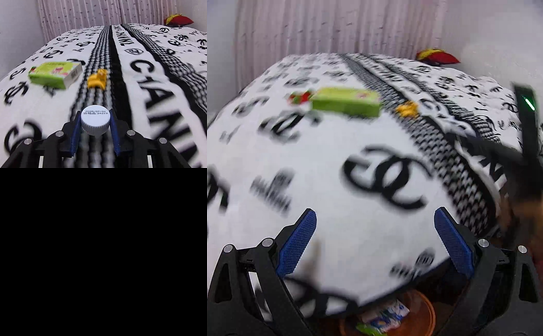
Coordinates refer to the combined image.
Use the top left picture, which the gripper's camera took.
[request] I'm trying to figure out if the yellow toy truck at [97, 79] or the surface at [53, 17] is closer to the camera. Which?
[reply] Going with the yellow toy truck at [97, 79].
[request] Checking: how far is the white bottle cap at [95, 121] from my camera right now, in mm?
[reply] It's roughly 101 mm from the lens.
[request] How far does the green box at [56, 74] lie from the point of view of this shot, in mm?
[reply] Roughly 235 mm from the viewpoint.
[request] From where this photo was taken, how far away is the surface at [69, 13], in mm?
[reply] Approximately 1798 mm.
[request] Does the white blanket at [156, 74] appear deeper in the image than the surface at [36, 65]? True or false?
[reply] false
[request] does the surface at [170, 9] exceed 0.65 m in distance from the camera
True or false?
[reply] true
